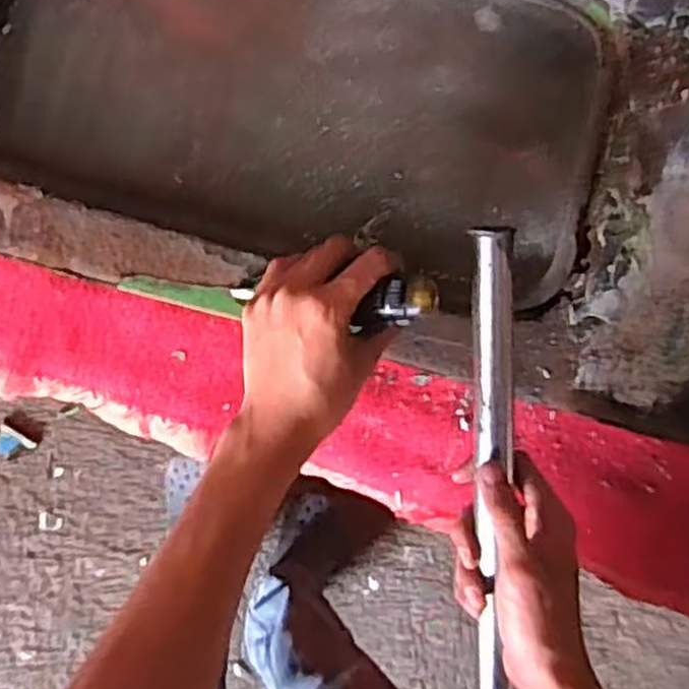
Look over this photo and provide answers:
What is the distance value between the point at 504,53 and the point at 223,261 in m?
0.267

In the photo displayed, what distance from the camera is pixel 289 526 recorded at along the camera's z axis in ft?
4.081

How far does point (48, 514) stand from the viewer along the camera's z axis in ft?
4.056

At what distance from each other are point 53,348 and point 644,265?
1.451 feet

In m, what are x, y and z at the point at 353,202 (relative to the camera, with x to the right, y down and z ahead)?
(0.007, -0.106, 0.551)

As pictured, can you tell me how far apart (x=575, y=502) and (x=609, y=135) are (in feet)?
0.949

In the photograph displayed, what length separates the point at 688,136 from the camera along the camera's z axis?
556mm

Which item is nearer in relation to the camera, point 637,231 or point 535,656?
point 535,656

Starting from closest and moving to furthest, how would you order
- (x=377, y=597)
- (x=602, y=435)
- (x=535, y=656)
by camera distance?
(x=535, y=656) → (x=602, y=435) → (x=377, y=597)

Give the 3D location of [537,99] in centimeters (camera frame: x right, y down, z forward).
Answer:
(14.9, -19.0, 56.0)

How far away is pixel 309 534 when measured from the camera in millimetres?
1239

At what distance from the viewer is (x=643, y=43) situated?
0.544m

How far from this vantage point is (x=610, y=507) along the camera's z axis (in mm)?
636

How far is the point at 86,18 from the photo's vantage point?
1.724ft

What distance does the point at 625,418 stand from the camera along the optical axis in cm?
56.6

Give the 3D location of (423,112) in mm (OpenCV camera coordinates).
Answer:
(60, -177, 553)

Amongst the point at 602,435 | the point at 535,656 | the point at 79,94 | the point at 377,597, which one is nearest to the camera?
the point at 535,656

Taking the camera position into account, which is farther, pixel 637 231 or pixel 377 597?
pixel 377 597

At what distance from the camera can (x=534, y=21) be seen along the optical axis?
556 millimetres

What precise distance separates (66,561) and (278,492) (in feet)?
2.984

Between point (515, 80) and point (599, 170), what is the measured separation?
9.3 cm

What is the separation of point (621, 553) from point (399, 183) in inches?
13.78

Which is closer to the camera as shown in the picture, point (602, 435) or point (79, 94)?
point (79, 94)
